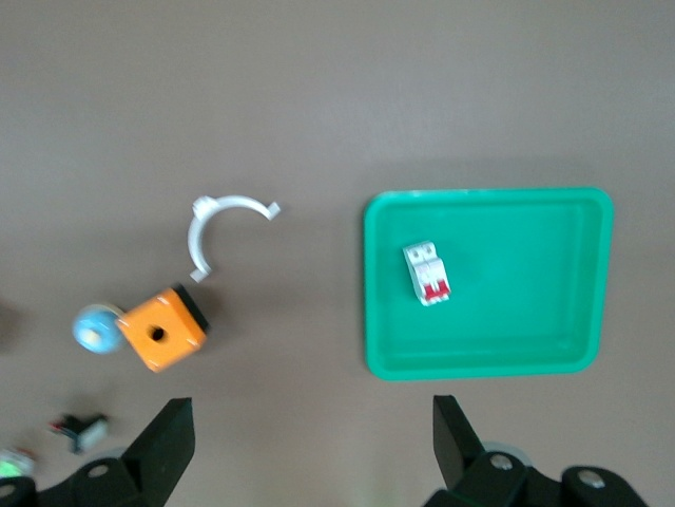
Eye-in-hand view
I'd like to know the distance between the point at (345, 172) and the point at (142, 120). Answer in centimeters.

26.8 centimeters.

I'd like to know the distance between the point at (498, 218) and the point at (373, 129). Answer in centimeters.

20.9 centimeters.

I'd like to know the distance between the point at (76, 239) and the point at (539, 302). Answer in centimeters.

65.3 centimeters.

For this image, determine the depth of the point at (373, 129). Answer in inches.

20.9 inches.

